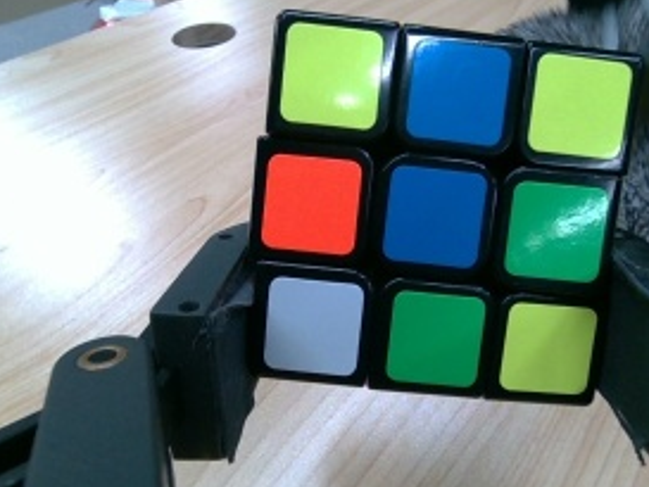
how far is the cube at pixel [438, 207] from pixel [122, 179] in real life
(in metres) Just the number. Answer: 0.230
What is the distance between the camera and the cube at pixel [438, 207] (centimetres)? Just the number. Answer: 8.3
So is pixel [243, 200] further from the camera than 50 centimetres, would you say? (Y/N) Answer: N.
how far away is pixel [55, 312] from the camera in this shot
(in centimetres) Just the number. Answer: 21.2
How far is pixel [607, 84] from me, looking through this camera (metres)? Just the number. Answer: 0.079
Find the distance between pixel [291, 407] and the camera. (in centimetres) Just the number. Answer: 17.4
